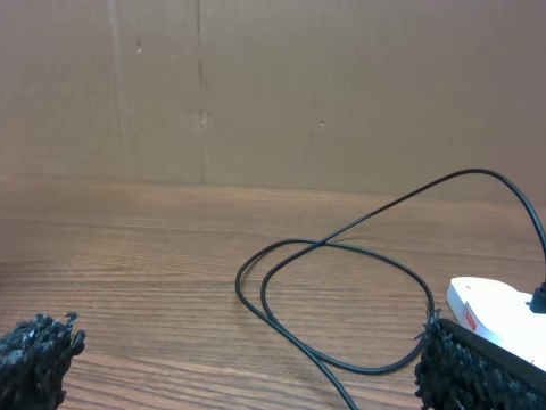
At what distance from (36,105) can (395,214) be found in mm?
619

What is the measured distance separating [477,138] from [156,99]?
0.50 m

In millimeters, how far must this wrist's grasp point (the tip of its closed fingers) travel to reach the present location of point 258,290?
307

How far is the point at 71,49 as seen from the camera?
1.847 feet

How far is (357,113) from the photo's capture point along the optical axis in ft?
1.88

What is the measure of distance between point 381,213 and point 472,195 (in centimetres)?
16.4

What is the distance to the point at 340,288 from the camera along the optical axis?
0.41 meters

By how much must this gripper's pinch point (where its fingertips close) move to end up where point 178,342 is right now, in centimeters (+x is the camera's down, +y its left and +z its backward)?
(9.0, 8.0, -23.5)

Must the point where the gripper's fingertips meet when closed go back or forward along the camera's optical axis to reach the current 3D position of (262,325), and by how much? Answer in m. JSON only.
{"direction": "forward", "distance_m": 0.258}

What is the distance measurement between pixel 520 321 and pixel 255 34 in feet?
1.54

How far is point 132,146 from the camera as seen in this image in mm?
624

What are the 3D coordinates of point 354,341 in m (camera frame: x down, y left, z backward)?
(0.123, -0.073, -0.339)

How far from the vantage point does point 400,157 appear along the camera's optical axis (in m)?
0.59

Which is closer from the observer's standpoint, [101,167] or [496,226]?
[496,226]

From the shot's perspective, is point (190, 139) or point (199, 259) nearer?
point (199, 259)

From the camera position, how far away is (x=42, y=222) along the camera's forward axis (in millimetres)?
516

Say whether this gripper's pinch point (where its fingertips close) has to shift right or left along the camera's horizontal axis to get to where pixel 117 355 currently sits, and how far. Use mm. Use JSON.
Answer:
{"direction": "left", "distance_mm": 129}

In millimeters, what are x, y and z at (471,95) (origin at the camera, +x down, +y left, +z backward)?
(-158, -285, -547)

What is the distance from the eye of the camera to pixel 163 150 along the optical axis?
62.4 cm

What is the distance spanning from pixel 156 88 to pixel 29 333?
564mm

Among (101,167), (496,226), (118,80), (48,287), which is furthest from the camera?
(101,167)

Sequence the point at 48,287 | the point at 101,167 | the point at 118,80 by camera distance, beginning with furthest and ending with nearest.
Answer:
the point at 101,167 > the point at 118,80 > the point at 48,287

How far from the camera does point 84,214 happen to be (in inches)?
21.28

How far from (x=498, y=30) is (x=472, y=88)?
7.7 cm

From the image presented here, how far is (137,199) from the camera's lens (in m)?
0.59

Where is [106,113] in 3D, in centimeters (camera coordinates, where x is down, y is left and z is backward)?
(-15.4, 28.1, -60.3)
